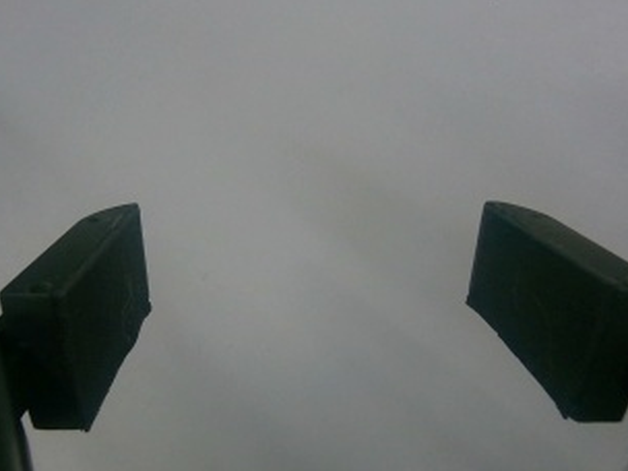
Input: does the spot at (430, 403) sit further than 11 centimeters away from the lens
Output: yep
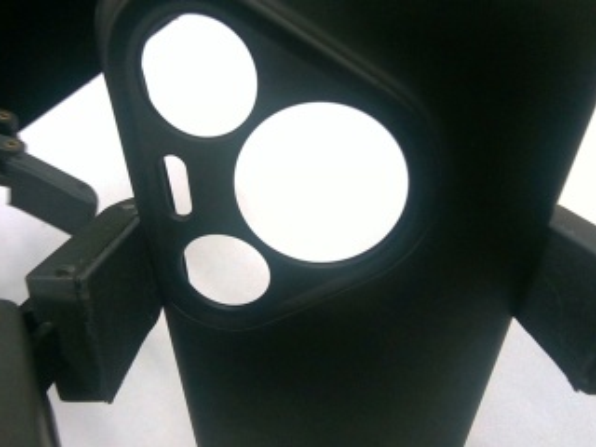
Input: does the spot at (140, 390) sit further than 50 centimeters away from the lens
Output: nope
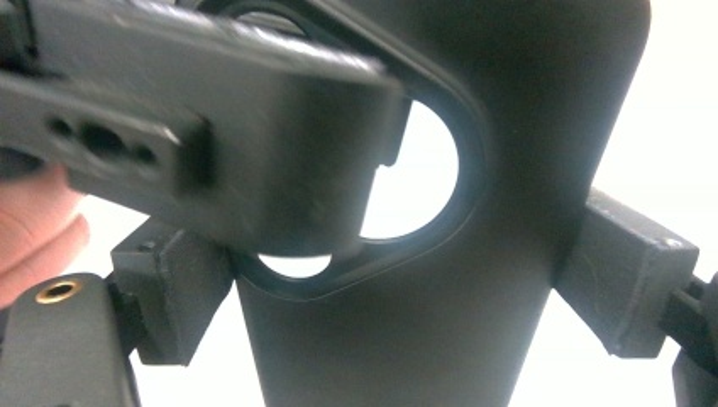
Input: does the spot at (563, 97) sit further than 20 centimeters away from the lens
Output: nope
